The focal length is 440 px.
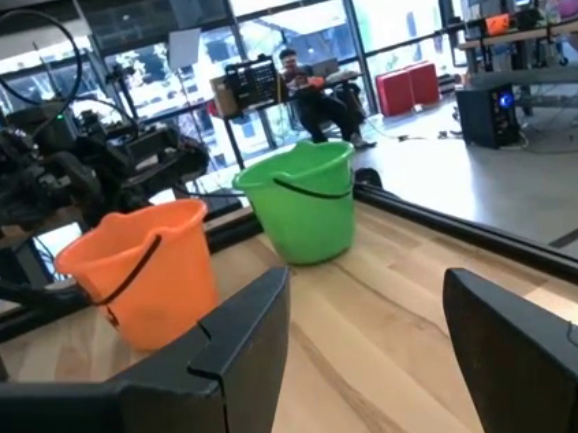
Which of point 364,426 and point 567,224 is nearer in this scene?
point 364,426

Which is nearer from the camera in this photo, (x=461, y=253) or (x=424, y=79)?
(x=461, y=253)

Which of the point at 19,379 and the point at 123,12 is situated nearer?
the point at 19,379

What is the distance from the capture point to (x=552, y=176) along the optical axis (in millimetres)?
2713

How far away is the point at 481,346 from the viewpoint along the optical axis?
3.24 inches

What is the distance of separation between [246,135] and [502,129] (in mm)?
2513

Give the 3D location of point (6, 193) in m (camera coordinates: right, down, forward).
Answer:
(-0.302, -0.025, 0.511)

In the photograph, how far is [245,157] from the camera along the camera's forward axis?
15.650 ft

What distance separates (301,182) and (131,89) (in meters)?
4.58

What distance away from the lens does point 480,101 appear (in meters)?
3.54

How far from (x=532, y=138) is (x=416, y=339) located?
12.164 ft

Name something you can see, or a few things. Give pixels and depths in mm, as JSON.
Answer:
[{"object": "green basket", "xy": [306, 200], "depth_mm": 539}, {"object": "orange basket", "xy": [150, 267], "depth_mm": 466}]

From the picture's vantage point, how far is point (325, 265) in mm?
590

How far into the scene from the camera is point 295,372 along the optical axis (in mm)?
407

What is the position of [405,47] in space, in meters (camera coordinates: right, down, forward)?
(1.378, -2.005, 5.133)

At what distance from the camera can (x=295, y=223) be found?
0.56m

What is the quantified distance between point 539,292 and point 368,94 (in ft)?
16.61

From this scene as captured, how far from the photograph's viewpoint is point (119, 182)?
2.241 ft
